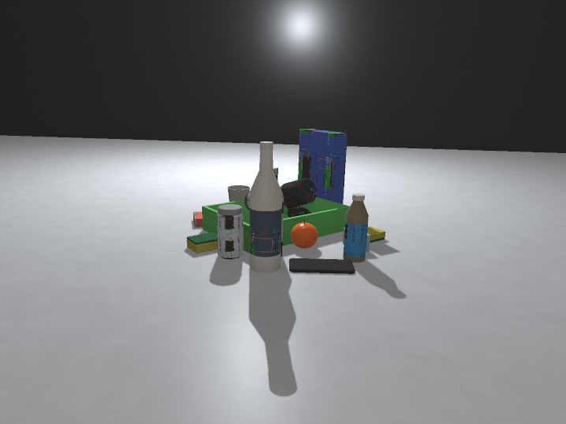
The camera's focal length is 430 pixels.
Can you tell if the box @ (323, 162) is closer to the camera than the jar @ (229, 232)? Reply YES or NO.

NO

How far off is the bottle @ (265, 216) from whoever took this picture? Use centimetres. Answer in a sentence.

It's 97 centimetres away.

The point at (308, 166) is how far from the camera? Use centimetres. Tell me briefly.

Somewhere near 149 centimetres.

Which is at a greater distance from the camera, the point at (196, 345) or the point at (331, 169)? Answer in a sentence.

The point at (331, 169) is further away.

